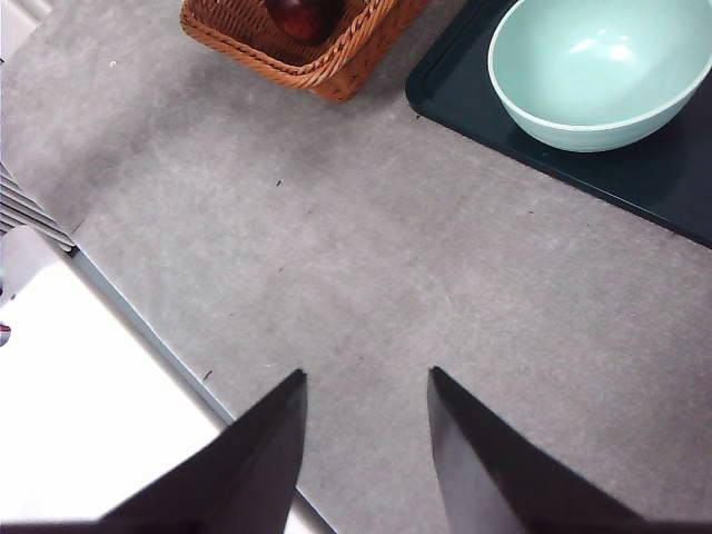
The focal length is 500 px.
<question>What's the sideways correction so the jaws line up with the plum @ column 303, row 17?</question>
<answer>left 5.0 cm</answer>
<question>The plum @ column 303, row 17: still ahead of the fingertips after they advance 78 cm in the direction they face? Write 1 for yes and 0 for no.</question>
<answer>0</answer>
